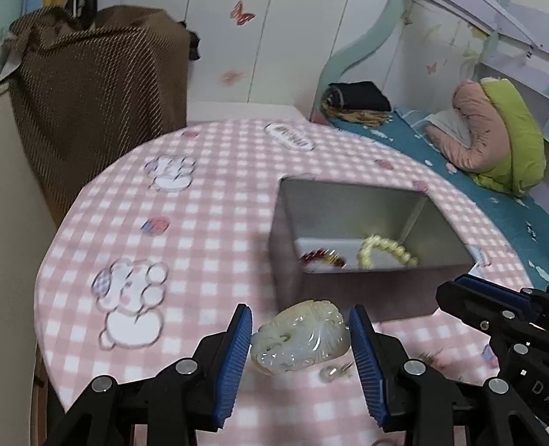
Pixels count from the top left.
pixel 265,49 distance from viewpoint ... 1.31 m.
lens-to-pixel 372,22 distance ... 1.27 m.
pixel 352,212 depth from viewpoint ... 0.25 m.
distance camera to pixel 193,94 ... 1.38 m.
